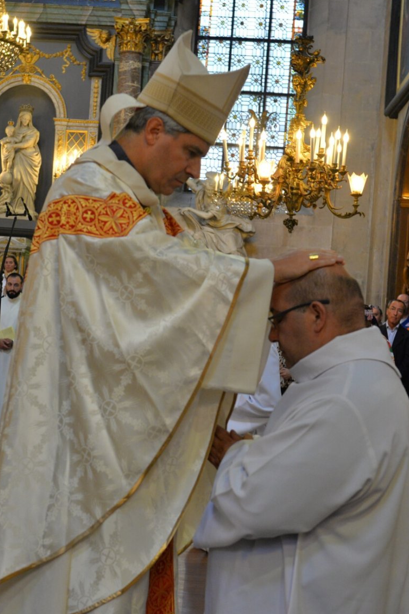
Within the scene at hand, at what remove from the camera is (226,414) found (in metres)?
2.42

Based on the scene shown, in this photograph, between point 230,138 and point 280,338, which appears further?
point 230,138

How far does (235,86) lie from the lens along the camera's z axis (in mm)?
2566

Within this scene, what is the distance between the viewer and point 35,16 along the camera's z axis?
14538 mm

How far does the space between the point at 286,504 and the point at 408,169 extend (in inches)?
491

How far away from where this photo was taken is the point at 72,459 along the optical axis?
7.33 ft

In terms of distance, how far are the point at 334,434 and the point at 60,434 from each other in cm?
77

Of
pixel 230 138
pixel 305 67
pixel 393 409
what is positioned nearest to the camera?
pixel 393 409

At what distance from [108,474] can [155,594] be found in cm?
45

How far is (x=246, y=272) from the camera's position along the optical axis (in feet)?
7.32

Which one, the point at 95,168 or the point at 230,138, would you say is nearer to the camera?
the point at 95,168

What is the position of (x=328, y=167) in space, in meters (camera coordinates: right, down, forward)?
(1.26, -1.41, 8.53)

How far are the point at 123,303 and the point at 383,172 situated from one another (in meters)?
13.3

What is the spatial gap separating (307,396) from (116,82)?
13.4m

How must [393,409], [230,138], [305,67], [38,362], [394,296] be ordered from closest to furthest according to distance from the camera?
1. [393,409]
2. [38,362]
3. [305,67]
4. [394,296]
5. [230,138]

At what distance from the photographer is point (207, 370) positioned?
2228 mm

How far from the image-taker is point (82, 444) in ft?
7.27

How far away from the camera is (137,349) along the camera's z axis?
7.19ft

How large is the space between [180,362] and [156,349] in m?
0.07

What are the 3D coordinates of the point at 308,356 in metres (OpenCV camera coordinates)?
(0.26, 0.12, 2.07)

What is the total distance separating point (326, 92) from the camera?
1535cm

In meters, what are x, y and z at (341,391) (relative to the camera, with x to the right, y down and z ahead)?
(0.31, 0.19, 1.93)

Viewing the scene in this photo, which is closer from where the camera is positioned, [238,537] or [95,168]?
[238,537]
